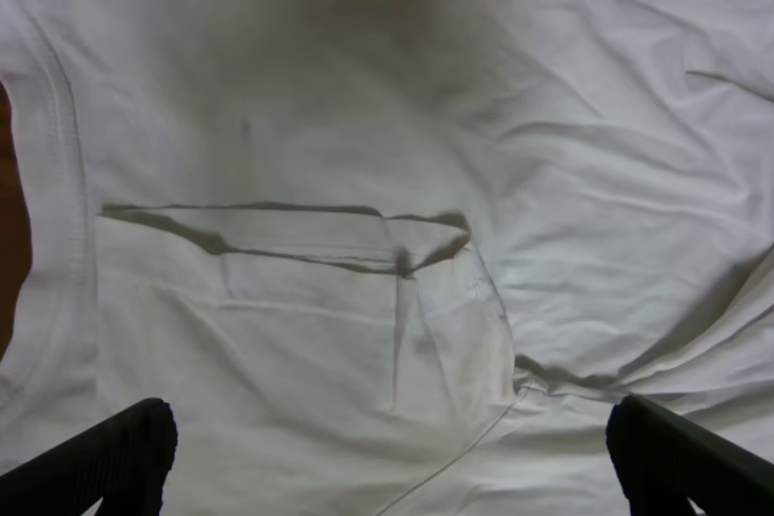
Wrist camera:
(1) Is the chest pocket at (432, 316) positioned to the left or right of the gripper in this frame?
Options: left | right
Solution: right
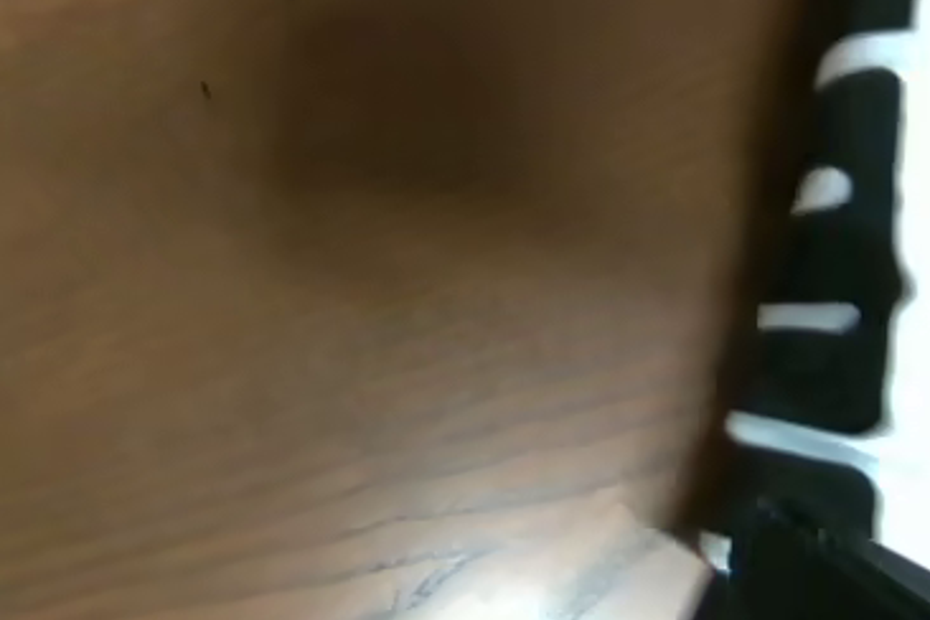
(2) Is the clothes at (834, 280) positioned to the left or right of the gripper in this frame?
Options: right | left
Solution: right
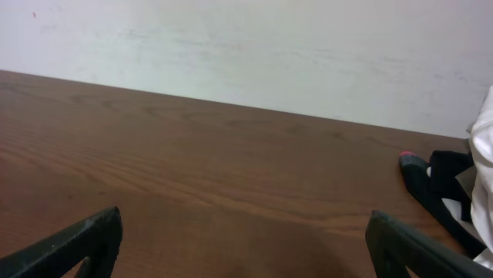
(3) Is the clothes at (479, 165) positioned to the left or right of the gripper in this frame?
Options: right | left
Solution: right
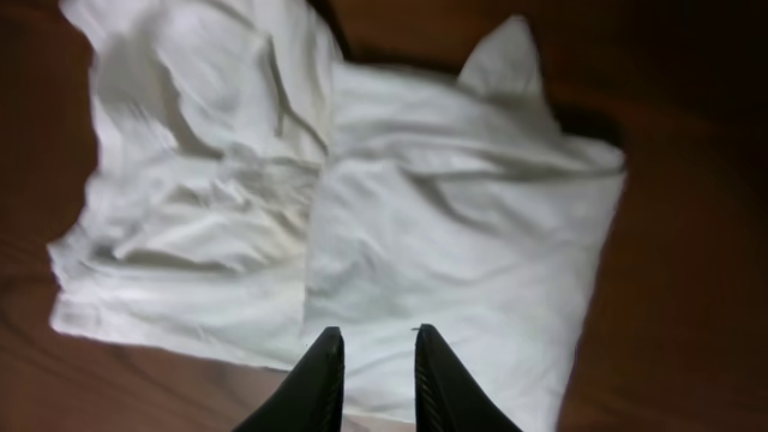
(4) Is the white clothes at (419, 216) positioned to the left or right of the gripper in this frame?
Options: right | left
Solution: right
